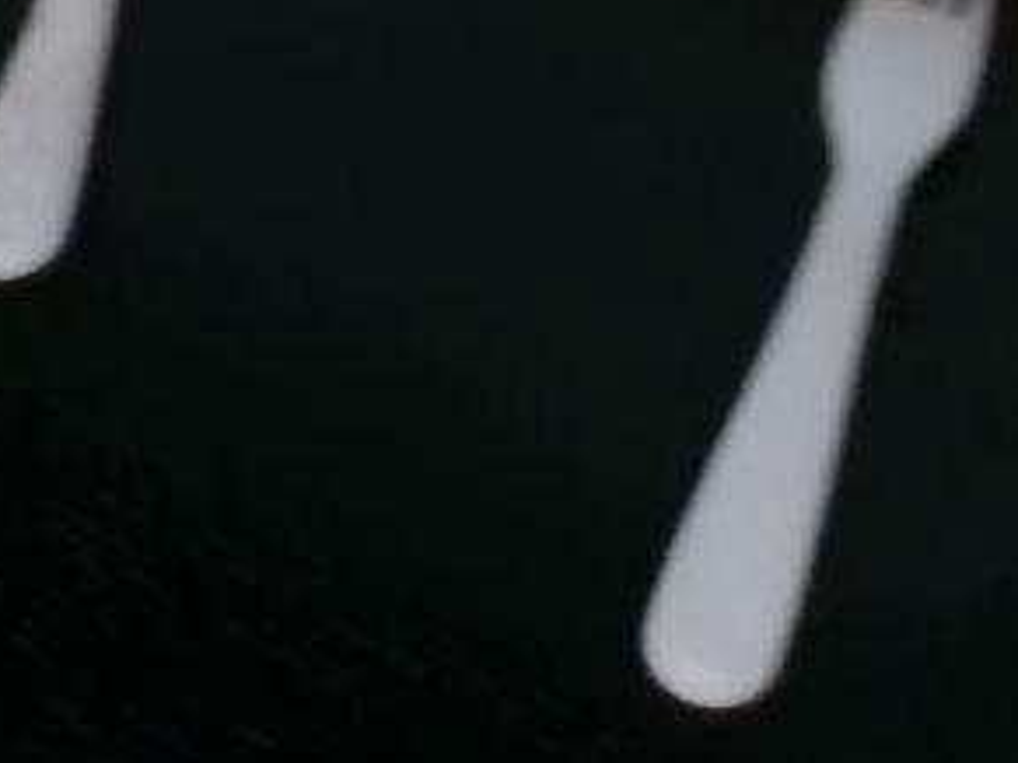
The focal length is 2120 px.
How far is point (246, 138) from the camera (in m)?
0.397
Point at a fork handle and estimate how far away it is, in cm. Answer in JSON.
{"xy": [736, 579], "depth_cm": 34.7}
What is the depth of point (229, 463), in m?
0.365
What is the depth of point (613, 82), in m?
0.400
